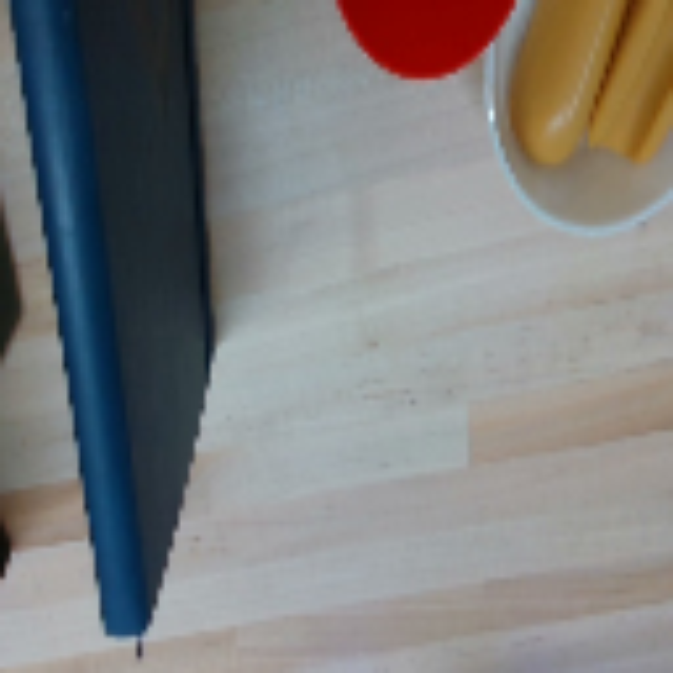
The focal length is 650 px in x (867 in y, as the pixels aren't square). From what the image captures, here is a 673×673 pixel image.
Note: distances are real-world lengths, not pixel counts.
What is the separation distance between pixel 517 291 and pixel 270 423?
0.15 metres

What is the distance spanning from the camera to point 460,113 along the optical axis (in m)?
0.33

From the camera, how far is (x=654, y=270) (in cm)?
35.9

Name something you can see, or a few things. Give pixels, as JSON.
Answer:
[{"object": "cup", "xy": [423, 28]}, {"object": "bowl", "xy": [586, 118]}, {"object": "book", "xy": [134, 318]}]

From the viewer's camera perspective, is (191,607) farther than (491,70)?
Yes

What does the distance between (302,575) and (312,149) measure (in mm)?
218

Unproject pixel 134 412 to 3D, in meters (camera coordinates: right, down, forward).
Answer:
(-0.070, 0.020, 0.226)

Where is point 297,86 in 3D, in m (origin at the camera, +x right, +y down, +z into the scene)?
(-0.020, -0.092, 0.322)

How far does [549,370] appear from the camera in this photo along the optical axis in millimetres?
381

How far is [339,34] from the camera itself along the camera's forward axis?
314mm

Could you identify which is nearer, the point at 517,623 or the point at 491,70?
the point at 491,70

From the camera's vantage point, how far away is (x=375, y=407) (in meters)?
0.39

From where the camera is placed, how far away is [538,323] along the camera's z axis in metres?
0.37

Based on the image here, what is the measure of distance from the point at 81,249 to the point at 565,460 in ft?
1.02

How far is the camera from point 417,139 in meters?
0.33

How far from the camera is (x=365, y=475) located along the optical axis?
407 mm

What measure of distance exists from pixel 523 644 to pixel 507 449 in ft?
0.42
